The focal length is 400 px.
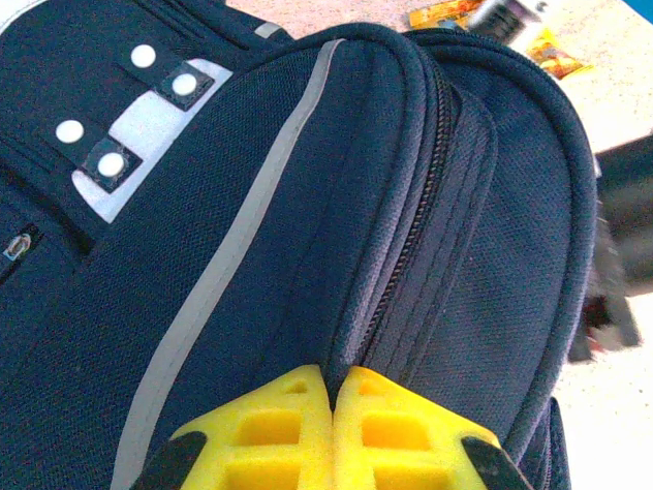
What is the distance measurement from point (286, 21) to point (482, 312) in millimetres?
398

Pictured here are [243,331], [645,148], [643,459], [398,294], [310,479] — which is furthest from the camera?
[643,459]

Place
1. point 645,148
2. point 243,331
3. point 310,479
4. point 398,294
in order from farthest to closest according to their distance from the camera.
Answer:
1. point 645,148
2. point 243,331
3. point 398,294
4. point 310,479

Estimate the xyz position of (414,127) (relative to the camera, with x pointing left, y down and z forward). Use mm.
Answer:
(-20, -27, 92)

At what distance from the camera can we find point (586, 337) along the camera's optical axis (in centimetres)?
12.9

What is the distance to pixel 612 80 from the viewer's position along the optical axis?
417 millimetres

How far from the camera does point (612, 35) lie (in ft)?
1.440

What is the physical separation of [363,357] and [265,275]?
0.132ft

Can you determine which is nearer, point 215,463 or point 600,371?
point 215,463

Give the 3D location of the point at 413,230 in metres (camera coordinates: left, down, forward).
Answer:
(-0.020, -0.003, 0.093)

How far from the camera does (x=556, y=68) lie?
37.0 centimetres

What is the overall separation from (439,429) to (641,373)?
1.142 ft

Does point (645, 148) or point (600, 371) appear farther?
point (600, 371)

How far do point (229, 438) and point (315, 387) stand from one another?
21mm

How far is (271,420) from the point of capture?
0.072 meters

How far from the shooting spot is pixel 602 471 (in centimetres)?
28.8

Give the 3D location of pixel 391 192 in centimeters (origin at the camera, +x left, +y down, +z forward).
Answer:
(-1.4, -1.1, 8.9)

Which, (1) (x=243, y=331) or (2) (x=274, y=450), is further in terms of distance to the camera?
(1) (x=243, y=331)

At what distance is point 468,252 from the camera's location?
0.100 metres

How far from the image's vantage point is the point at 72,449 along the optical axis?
0.409ft

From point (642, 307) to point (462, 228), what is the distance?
1.102 feet

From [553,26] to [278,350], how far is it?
49.7 cm

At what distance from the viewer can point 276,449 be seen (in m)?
0.060
